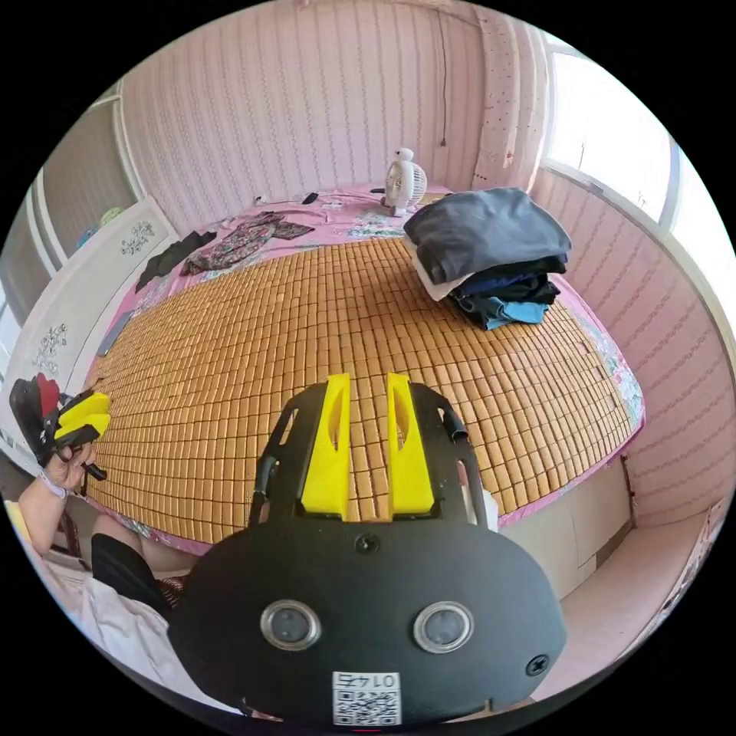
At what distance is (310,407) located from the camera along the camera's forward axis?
90mm

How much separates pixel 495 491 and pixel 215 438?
405 millimetres

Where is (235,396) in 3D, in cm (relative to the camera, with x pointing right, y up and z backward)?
(-22.1, -3.4, -31.4)

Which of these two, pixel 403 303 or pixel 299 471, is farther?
pixel 403 303

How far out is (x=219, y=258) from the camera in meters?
0.56

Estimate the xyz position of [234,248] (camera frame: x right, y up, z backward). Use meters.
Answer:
(-0.467, 0.441, -0.578)

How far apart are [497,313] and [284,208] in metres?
1.10

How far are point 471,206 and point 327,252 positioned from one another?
395mm

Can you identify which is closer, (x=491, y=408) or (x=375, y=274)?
(x=491, y=408)

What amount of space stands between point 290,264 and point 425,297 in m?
0.37

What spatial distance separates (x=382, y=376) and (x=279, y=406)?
15.9cm

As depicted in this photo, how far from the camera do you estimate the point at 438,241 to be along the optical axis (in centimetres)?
26.1

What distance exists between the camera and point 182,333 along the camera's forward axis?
41.6 centimetres

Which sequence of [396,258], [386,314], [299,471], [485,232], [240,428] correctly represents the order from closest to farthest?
[299,471], [485,232], [240,428], [386,314], [396,258]

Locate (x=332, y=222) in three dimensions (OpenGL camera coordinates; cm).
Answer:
(-13.2, 54.8, -65.0)

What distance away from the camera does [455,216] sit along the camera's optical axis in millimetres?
251

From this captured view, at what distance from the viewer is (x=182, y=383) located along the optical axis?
33.6 centimetres

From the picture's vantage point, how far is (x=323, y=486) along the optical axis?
6.2 centimetres

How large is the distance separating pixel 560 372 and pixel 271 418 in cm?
49.3

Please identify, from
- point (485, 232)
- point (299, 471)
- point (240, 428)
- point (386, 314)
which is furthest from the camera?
point (386, 314)

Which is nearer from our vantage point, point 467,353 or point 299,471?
point 299,471

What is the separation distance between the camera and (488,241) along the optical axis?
0.23 metres

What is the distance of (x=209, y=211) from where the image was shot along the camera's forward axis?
91.6cm
